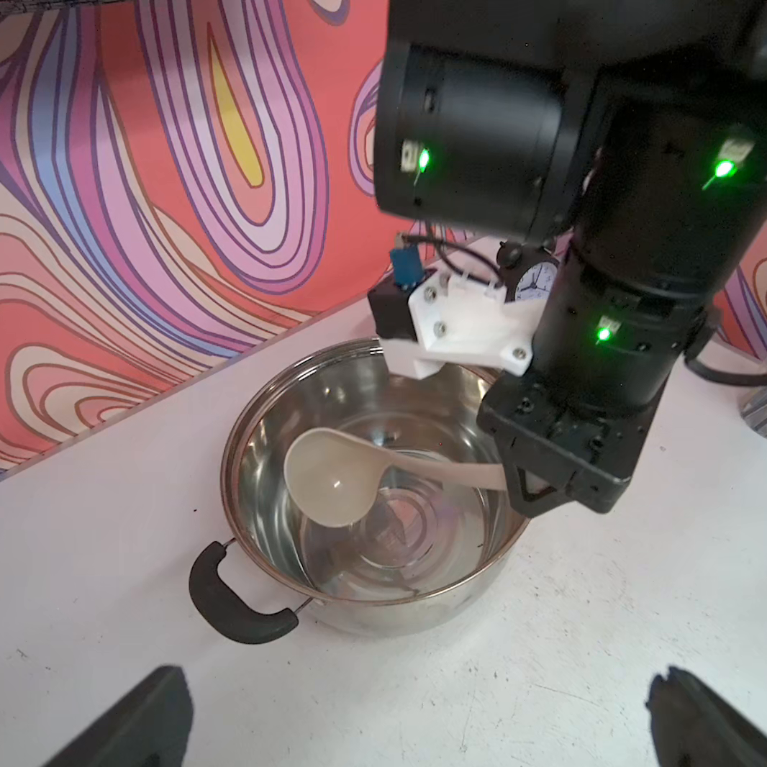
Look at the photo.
How far left or right of the fingertips is the spoon near (334,463) (inches)? Roughly is fine.
left 3in

what's the forward distance to the shiny steel pot near (383,577) from the fingertips along the approach axis
(Unit: inches) Roughly is fine.
11in

lateral offset of the black pot handle near (253,627) from the gripper fingers (inches)? Roughly is fine.
left 4in

Is the target, the shiny steel pot near (383,577), left or right of where the fingers are?
left

How far in front of the tool tip does the spoon near (334,463) sit along the tool axis, ignoring sideways offset (inches)? Roughly is fine.
11in

Please report the distance between the lens and the black pot handle near (253,627). (Unit: inches) Roughly is fine.
12in

